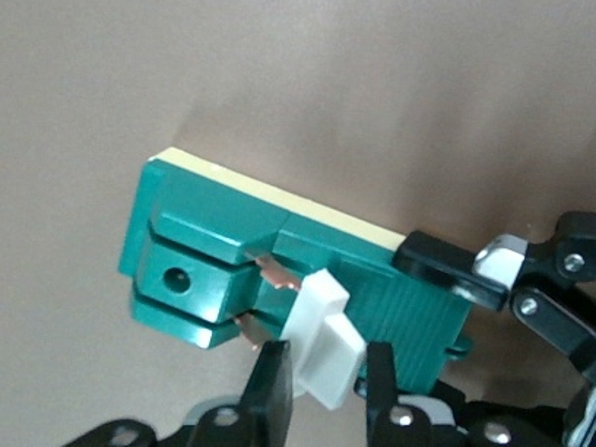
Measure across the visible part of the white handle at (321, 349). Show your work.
Physical span ≈ 3.2 cm
Edge pixels: (305, 390), (345, 290)
Apparent span = √((345 − 305)² + (390 − 290)²) = 108 px
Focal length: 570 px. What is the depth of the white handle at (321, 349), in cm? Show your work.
Distance = focal length × physical span / apparent span = 570 × 3.2 / 108 = 16.9 cm
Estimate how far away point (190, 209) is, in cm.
17.1
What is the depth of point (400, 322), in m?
0.183
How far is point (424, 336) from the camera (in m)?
0.184
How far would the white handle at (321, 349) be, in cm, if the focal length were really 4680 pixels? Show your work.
Distance = focal length × physical span / apparent span = 4680 × 3.2 / 108 = 138.7 cm
